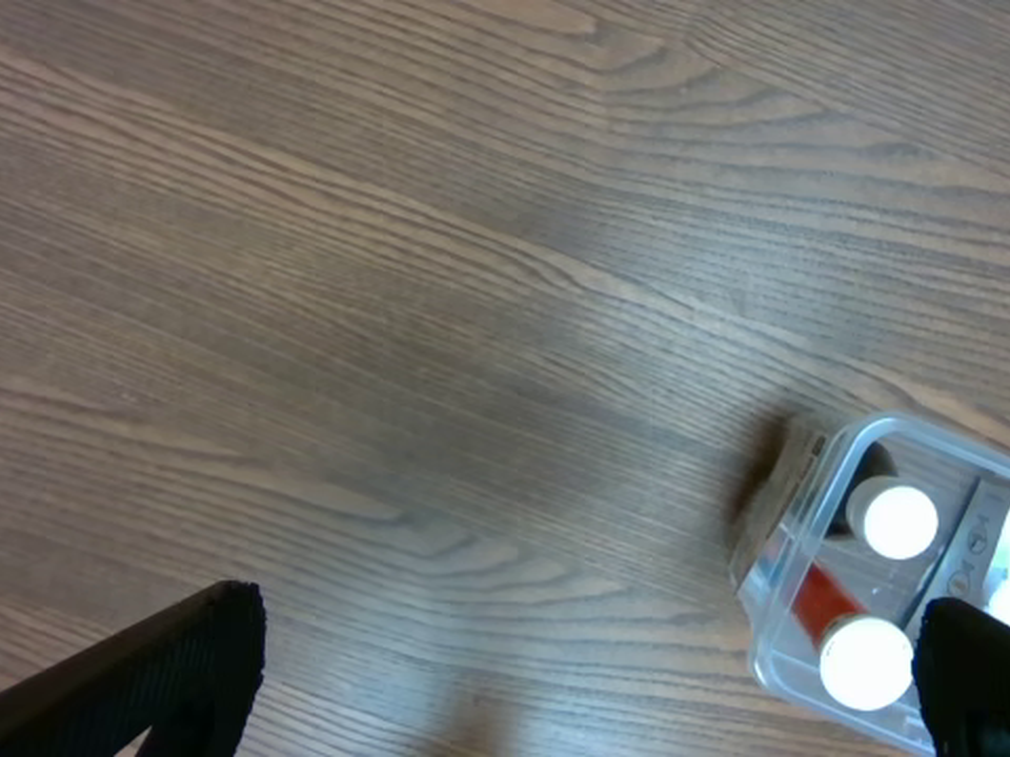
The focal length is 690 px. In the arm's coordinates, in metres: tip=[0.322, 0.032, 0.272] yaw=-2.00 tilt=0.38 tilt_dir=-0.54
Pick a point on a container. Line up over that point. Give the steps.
Container: pixel (788, 539)
Going straight down, the gripper lands at: (563, 404)
Error right in the image ≈ 0.096 m
Error up in the image ≈ -0.047 m
Image right, in the arm's axes = (cos(yaw), sin(yaw)) = (cos(-2.00), sin(-2.00)) = (-0.416, -0.909)
Image up, in the arm's axes = (-sin(yaw), cos(yaw)) = (0.909, -0.416)
Move = error right * image right + error up * image up = 0.096 * (-0.416, -0.909) + (-0.047) * (0.909, -0.416) = (-0.083, -0.068) m
Target = tip + move = (0.322, 0.032) + (-0.083, -0.068) = (0.239, -0.036) m
Distance to move = sqrt((-0.083)^2 + (-0.068)^2) = 0.107 m
Lined up already (within 0.02 m)? 0.107 >= 0.02, so no
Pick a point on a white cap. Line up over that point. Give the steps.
White cap: pixel (867, 648)
Going straight down, the gripper lands at: (563, 404)
Error right in the image ≈ 0.109 m
Error up in the image ≈ -0.072 m
Image right, in the arm's axes = (cos(yaw), sin(yaw)) = (cos(-2.00), sin(-2.00)) = (-0.416, -0.909)
Image up, in the arm's axes = (-sin(yaw), cos(yaw)) = (0.909, -0.416)
Move = error right * image right + error up * image up = 0.109 * (-0.416, -0.909) + (-0.072) * (0.909, -0.416) = (-0.111, -0.069) m
Target = tip + move = (0.322, 0.032) + (-0.111, -0.069) = (0.211, -0.037) m
Distance to move = sqrt((-0.111)^2 + (-0.069)^2) = 0.131 m
Lined up already (within 0.02 m)? 0.131 >= 0.02, so no
